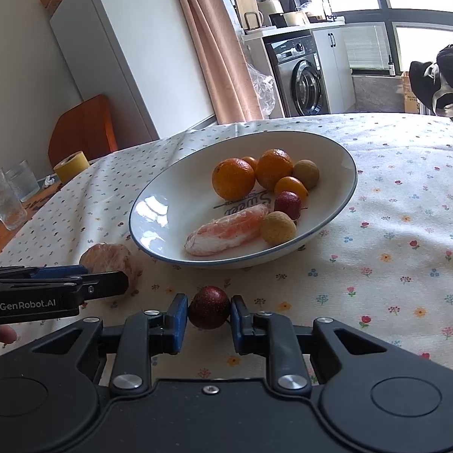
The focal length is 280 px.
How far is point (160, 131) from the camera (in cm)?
104.7
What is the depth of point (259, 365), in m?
0.147
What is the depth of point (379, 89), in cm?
199.3
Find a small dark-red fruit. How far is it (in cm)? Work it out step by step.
Pixel: (209, 307)
Edges: (194, 326), (224, 292)
Size in the image = √((224 − 194)² + (326 − 292)²) = 45 px
True size ≈ 2.2 cm
Depth = focal length × true size ÷ size in the image = 280 × 2.2 ÷ 45 = 13.7 cm
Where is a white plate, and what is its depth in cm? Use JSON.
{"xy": [165, 196], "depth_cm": 29.3}
